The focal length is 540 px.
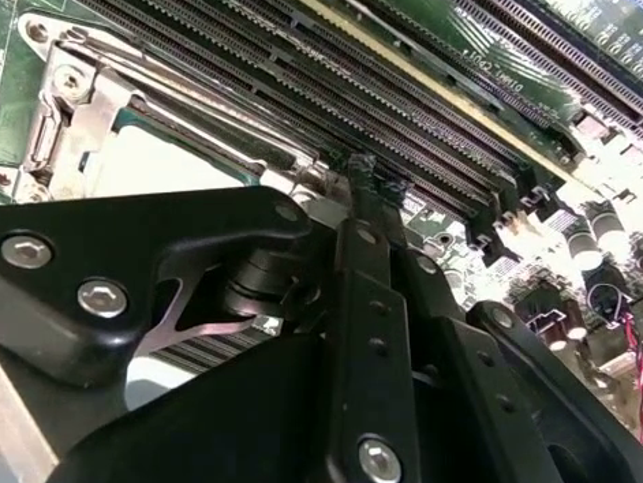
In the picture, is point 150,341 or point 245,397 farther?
point 150,341

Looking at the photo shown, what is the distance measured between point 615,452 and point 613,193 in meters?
0.09

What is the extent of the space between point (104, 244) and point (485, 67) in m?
0.10

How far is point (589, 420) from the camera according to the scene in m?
0.09

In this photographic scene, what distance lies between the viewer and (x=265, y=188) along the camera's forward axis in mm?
116

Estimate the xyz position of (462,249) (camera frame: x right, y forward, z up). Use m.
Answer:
(0.044, 0.170, -0.002)

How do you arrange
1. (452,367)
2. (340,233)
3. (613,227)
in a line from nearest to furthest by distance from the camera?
(452,367) → (340,233) → (613,227)

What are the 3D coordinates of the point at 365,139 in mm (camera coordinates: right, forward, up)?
(12, 145, 27)

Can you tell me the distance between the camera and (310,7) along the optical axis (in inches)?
4.84

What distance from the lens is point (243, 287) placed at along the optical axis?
0.11 m

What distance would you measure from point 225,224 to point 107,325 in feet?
0.12

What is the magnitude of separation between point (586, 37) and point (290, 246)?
83mm

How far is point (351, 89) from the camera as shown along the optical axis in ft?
0.44

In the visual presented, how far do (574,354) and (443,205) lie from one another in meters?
0.08

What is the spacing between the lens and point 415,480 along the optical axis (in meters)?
0.06

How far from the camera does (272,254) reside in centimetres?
10.7

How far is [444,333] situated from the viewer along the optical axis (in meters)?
0.10

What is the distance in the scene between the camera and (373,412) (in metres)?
0.07

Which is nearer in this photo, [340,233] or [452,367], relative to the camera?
[452,367]

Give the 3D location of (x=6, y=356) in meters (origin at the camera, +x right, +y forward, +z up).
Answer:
(-0.041, 0.070, -0.015)

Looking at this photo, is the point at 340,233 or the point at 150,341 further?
the point at 340,233

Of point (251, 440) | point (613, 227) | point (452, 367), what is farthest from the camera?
point (613, 227)

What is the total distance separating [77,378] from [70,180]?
0.342ft
